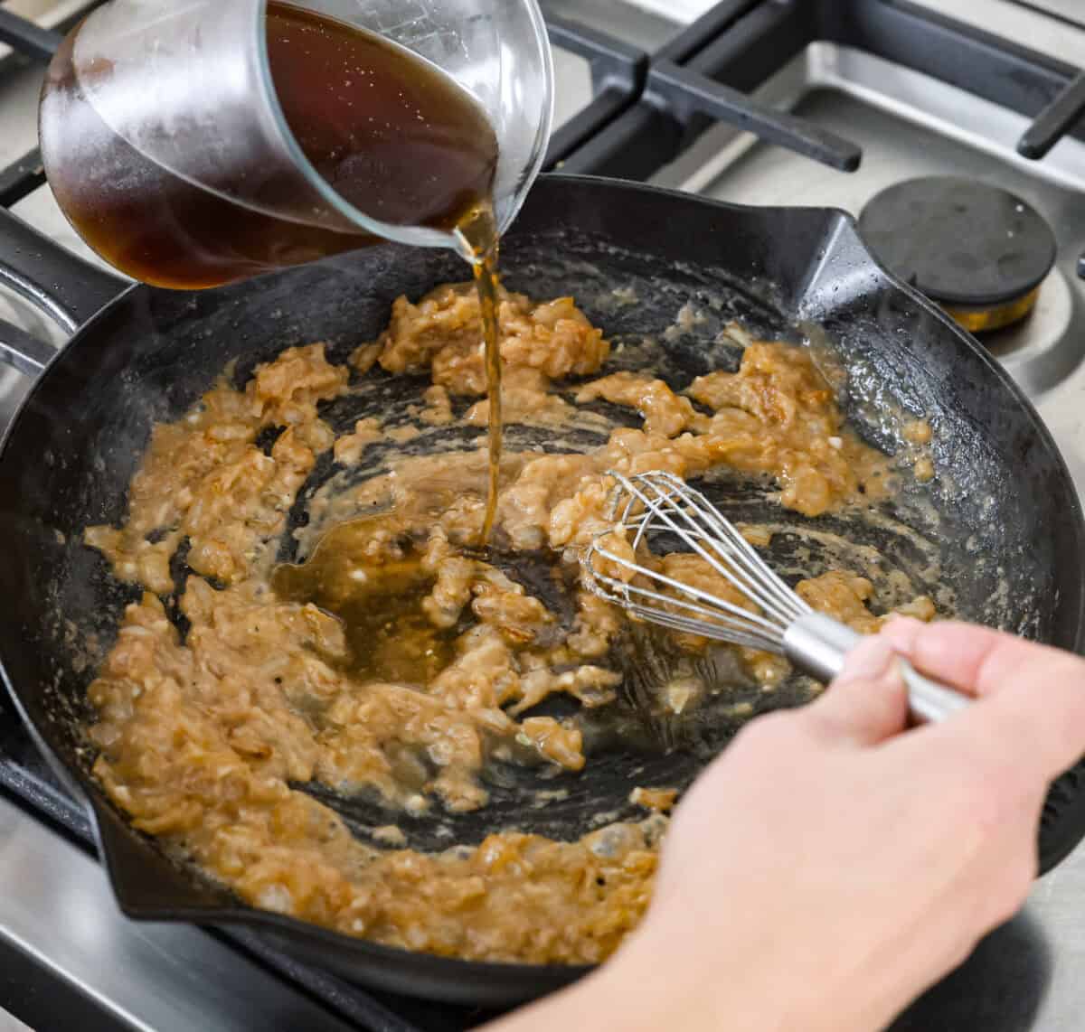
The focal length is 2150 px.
0.026 meters wide hole, the whisk metal handle @ (831,652) pass or not
Yes or no?
Yes
Which object lies further away from the lens, the whisk metal handle @ (831,652) or the black burner cap @ (959,240)?
The black burner cap
Please compute the straight-line distance between the whisk metal handle @ (831,652) and the black burner cap @ (959,240).
Roughly 0.240 meters
Please, the length of the black burner cap @ (959,240)?
Roughly 0.066 meters
